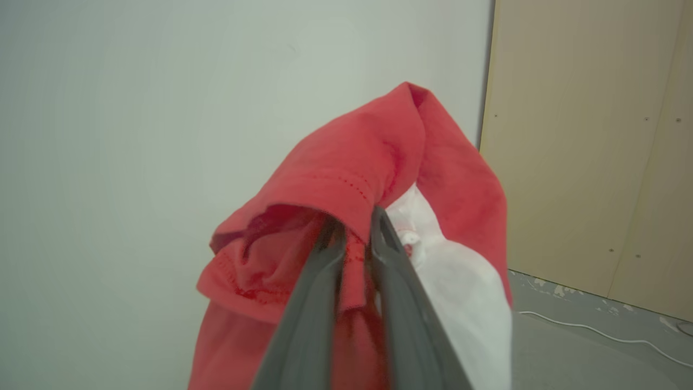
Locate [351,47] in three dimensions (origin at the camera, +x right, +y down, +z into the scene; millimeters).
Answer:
(10, -326, 532)

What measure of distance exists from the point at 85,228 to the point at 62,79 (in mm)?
163

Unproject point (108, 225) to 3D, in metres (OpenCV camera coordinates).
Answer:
(-0.287, 0.025, 0.303)

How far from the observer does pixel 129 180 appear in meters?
0.315

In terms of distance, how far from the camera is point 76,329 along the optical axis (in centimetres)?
28.8

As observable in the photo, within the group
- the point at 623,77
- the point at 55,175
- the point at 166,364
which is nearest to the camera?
the point at 55,175

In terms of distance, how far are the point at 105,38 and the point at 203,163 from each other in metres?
0.176

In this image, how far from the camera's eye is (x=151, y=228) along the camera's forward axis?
13.34 inches

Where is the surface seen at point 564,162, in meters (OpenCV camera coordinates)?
(0.737, -0.146, 0.858)

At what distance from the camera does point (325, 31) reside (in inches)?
18.93

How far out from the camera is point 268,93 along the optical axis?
0.432 m

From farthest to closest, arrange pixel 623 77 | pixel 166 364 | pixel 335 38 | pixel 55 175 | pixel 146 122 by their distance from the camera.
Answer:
pixel 623 77, pixel 335 38, pixel 166 364, pixel 146 122, pixel 55 175

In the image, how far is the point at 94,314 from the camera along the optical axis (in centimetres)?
30.1

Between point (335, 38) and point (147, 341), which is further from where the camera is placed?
point (335, 38)

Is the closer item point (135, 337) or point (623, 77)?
point (135, 337)

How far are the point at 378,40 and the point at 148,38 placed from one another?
0.446 meters

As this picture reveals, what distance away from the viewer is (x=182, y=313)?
0.380 metres

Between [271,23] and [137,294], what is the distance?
44.3 centimetres

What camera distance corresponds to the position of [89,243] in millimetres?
291

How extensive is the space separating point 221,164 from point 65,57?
20.2 cm

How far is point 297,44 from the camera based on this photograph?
0.445 m

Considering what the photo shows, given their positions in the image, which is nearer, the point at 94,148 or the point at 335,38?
the point at 94,148

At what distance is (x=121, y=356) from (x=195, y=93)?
365 millimetres
